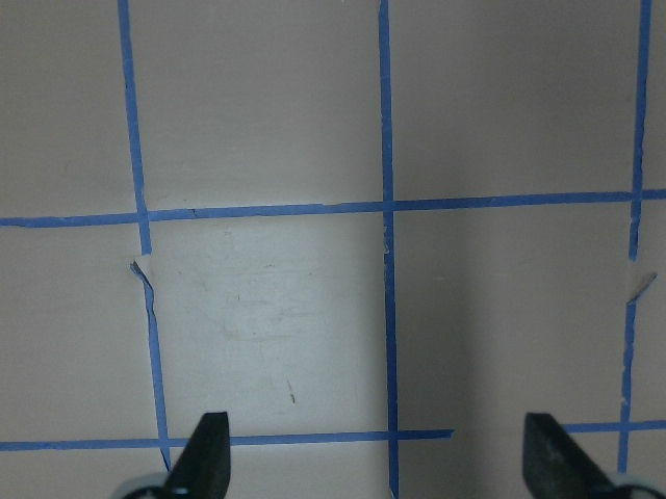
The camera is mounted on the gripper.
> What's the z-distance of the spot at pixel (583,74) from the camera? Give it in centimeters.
about 45.2 cm
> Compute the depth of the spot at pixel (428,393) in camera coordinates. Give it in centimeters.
about 49.9 cm
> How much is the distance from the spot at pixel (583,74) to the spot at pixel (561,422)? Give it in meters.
about 0.349 m
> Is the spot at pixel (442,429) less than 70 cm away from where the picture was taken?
yes
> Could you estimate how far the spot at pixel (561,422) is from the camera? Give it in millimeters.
about 502 mm
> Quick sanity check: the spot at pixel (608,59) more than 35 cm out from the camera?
yes
